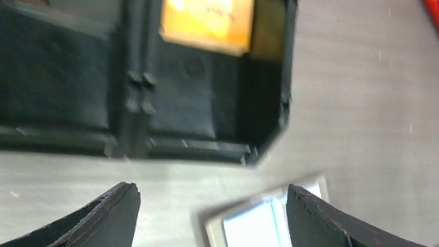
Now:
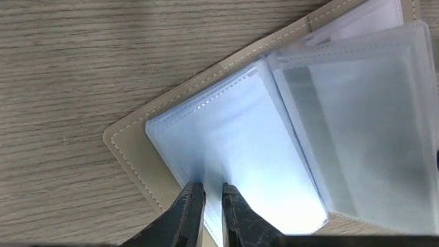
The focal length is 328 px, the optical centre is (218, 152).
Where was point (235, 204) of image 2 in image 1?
on the gripper
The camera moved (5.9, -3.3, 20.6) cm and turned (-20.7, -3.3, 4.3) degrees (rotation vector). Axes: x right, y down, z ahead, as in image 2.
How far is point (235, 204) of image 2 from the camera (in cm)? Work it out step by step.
Same point in image 1: it moves with the camera, so can't triangulate
Depth ≈ 11.5 cm
